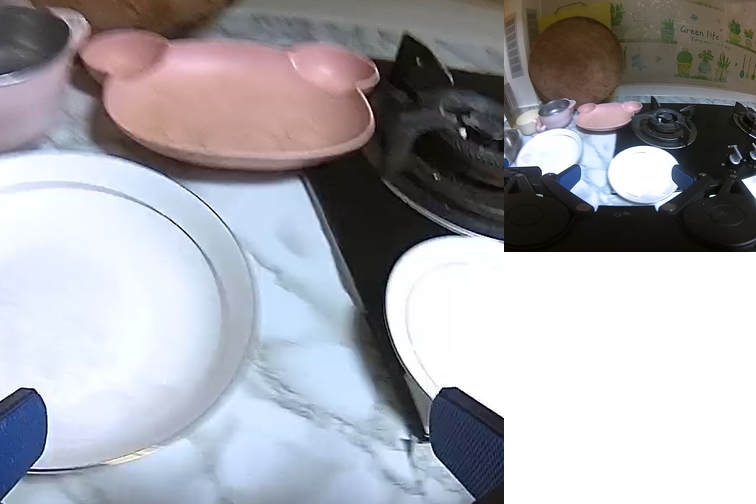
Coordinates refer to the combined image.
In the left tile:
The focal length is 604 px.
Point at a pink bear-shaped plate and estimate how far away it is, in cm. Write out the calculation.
Location: (239, 99)
Opposite edges: (101, 94), (372, 113)
Size in pixels = √((372 - 101)² + (113 - 94)²) = 272 px
Physical size ≈ 20.2 cm
Depth = focal length × physical size / size in pixels = 604 × 20.2 / 272 = 44.9 cm
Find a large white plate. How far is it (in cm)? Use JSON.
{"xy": [50, 310], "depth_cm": 30.3}
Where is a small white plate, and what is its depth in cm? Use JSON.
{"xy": [500, 333], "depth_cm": 34.1}
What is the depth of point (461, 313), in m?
0.35
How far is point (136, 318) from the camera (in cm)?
30.6
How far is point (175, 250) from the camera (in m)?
0.33
